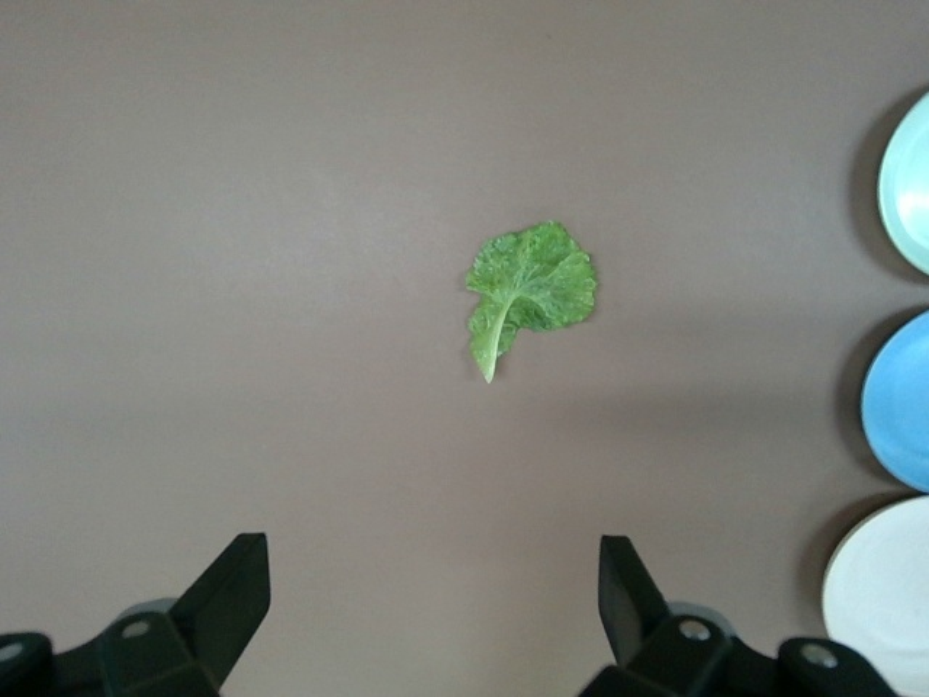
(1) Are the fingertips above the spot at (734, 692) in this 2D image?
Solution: yes
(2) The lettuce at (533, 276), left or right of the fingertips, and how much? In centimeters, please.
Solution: 7.5 centimeters right
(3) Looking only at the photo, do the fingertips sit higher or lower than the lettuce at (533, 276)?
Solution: lower
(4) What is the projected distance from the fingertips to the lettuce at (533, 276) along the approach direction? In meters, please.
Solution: approximately 0.424 meters
